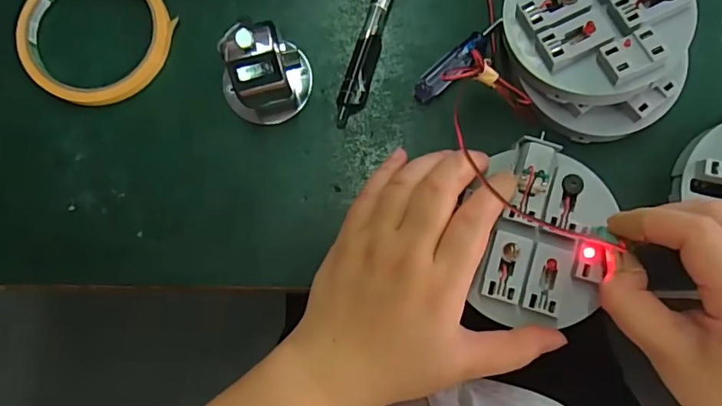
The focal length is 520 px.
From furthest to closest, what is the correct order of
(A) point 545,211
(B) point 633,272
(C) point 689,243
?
(A) point 545,211 > (B) point 633,272 > (C) point 689,243

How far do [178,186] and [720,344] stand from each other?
0.296 m

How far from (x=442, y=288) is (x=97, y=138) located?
0.230 meters

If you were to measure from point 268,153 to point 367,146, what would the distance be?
0.061m

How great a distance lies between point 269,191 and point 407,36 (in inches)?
5.22

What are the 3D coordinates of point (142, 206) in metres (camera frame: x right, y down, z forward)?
(-0.132, 0.001, 0.325)

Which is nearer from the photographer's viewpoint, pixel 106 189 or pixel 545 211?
pixel 545 211

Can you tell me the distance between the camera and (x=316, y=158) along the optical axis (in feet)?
1.073

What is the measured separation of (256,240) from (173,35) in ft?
0.462

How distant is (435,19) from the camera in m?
0.336

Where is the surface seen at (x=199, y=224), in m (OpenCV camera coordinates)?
(-0.098, 0.012, 0.324)

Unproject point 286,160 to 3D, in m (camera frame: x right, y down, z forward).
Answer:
(-0.046, -0.027, 0.328)

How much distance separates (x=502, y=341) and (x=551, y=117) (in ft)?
0.441

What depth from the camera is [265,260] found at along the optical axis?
0.320 metres

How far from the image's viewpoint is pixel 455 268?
0.875ft

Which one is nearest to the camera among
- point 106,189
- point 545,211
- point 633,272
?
point 633,272

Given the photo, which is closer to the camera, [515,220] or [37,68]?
[515,220]

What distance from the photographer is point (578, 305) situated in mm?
295

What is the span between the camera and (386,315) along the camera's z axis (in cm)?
26.9

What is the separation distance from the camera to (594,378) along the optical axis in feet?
1.497

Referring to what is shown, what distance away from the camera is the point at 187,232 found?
324 mm

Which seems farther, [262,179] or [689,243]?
[262,179]

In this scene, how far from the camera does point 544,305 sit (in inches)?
11.40
